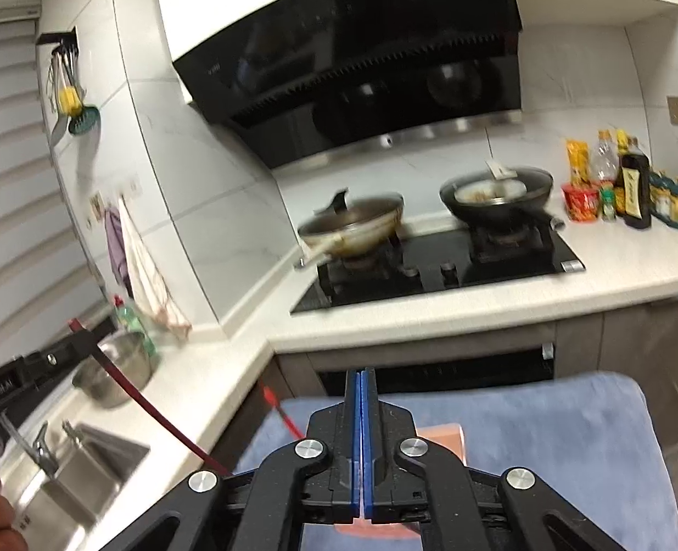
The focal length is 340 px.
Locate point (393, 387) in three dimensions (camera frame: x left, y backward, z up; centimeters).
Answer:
(-13.2, -80.0, -27.5)

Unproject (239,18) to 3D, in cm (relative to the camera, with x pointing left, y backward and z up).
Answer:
(25.9, -64.7, 64.4)

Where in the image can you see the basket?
(441, 433)

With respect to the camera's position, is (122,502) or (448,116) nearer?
(122,502)

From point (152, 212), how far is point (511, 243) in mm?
940

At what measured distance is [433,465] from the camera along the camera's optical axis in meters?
0.067

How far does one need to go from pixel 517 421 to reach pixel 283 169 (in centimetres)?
107.7

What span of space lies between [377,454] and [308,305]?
0.846 meters

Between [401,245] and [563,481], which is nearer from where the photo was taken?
[563,481]

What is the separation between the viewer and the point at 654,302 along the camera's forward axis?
0.506 meters

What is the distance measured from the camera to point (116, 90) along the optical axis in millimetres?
648

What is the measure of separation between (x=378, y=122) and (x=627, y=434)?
101.7 centimetres

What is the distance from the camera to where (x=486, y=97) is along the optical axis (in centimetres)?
84.8

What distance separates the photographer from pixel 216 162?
955mm

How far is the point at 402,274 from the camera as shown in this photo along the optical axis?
902 millimetres

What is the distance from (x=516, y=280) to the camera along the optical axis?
2.262ft

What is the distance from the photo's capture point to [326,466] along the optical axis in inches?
2.85

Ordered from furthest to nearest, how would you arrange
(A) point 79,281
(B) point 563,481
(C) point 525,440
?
(A) point 79,281 > (C) point 525,440 > (B) point 563,481
